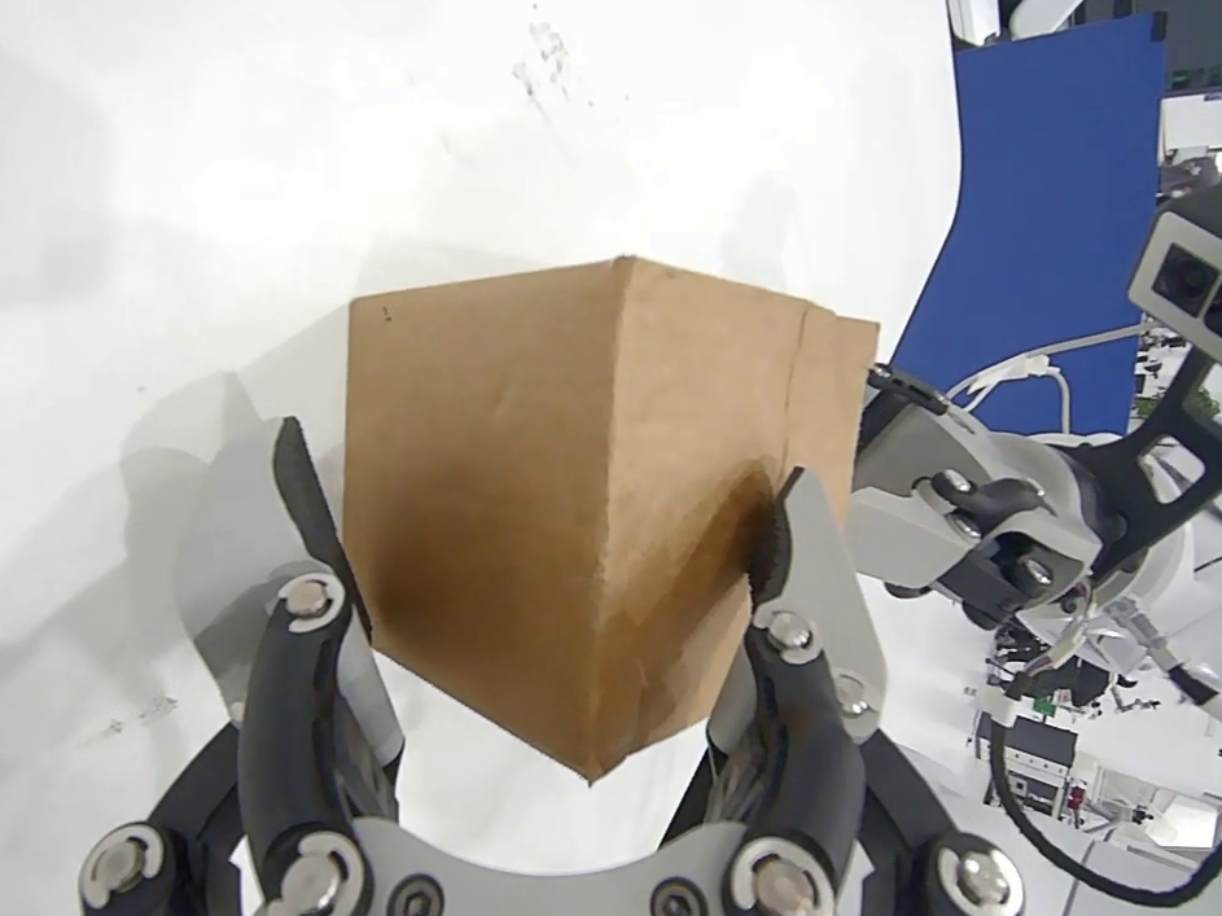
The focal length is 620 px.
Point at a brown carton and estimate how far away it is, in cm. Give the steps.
Position in the image: (569, 503)
Edge pixels: (539, 750), (625, 257)
Size in the image = √((625 - 539)² + (750 - 257)²) = 500 px
True size ≈ 8.2 cm
Depth = focal length × true size / size in the image = 620 × 8.2 / 500 = 10.2 cm
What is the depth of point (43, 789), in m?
0.111
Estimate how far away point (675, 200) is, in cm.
22.5
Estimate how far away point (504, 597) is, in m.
0.109
